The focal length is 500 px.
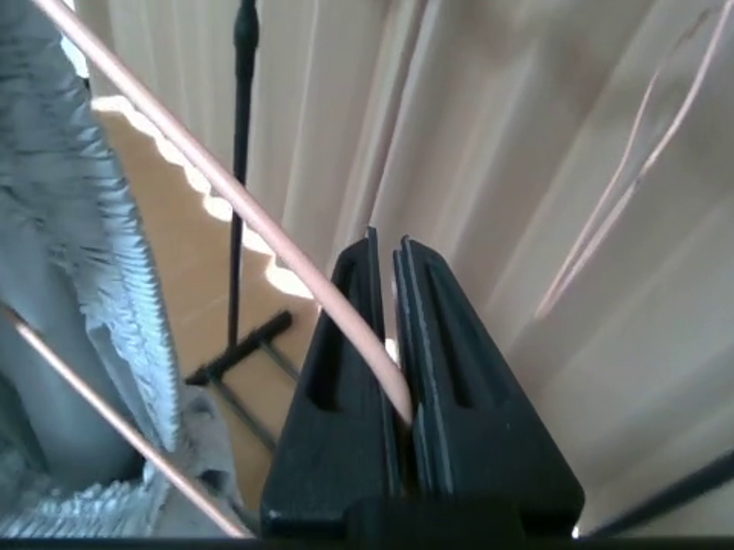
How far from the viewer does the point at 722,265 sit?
0.598 meters

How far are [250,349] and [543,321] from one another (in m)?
0.637

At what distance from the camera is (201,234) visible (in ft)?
4.213

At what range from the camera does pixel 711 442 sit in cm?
74.7

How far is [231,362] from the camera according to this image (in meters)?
1.091

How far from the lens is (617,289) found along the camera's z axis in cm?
70.8

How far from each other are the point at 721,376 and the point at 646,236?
23.1 centimetres

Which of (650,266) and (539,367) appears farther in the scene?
(539,367)

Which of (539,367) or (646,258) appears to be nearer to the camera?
(646,258)

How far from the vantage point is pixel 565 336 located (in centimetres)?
81.7

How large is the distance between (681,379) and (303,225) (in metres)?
0.762

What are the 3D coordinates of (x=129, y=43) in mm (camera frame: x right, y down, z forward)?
(-561, -548, 1142)

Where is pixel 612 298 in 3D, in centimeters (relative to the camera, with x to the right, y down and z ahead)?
(35.5, 3.4, 72.0)

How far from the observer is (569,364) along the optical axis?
847 mm

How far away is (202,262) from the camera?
124.1 cm

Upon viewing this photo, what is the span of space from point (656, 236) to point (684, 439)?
1.201 feet

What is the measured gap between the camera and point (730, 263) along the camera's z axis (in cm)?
59.1

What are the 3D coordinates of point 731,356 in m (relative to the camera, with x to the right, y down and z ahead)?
(0.480, 0.108, 0.654)

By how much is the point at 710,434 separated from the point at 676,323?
0.673 ft

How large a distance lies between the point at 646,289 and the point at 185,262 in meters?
0.999
